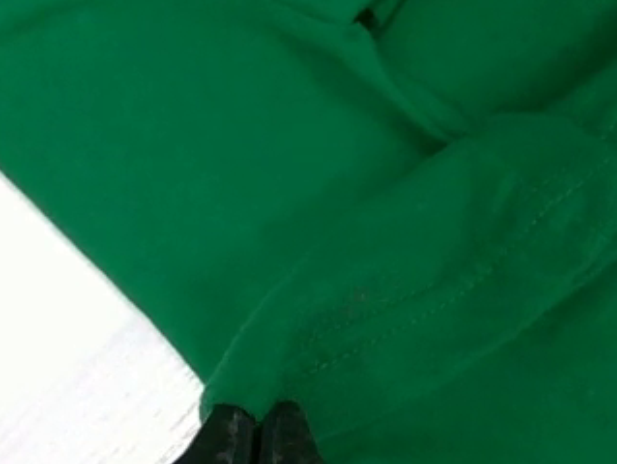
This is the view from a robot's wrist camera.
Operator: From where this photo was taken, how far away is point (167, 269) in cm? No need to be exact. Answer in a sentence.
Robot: In this image, the depth of point (167, 269) is roughly 21 centimeters.
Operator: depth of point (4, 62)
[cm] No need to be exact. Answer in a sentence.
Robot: The camera's distance to point (4, 62) comes out to 22 centimeters.
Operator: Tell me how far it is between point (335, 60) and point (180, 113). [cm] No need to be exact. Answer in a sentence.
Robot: The distance separating point (335, 60) and point (180, 113) is roughly 5 centimeters.
